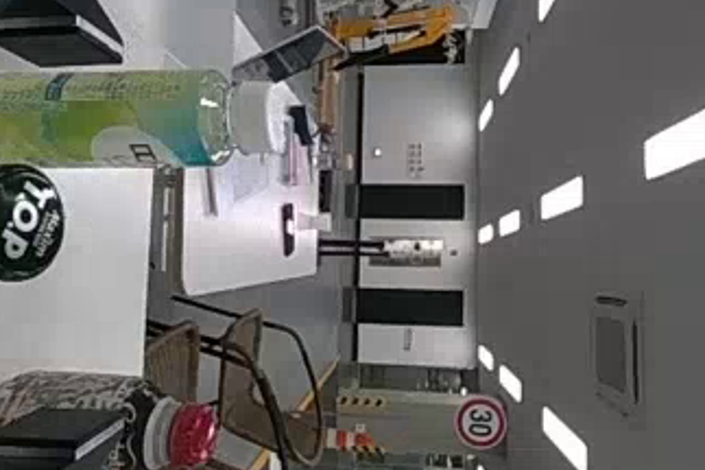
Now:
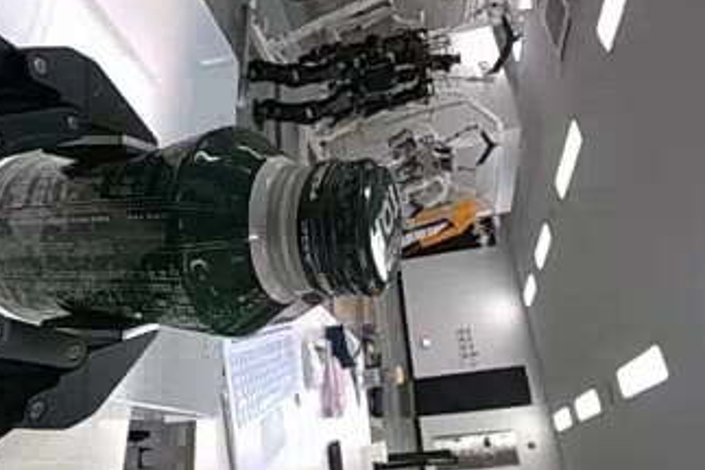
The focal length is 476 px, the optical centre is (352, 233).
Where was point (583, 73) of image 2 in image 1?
out of view
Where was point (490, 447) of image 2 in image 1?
[418, 250]
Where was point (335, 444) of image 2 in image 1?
[289, 206]
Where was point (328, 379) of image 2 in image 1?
[288, 150]
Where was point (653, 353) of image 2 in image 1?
[576, 182]
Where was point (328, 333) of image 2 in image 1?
[292, 110]
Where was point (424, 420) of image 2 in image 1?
[365, 222]
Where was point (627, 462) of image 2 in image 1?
[528, 270]
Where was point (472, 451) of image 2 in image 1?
[403, 252]
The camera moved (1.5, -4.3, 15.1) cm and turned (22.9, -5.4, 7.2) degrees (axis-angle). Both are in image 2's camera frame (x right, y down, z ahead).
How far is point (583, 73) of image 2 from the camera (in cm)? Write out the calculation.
Match in image 1: out of view, so can't triangulate
Depth ≈ 456.1 cm
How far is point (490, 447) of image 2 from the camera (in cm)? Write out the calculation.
Match in image 1: (418, 250)
Lens distortion: small
Without the rotation = (418, 250) rotated by (-22.9, 5.4, -7.2) degrees = (489, 443)
Shift in y = 443 − 447 = -4 px, too small to triangulate
Depth ≈ 859.6 cm
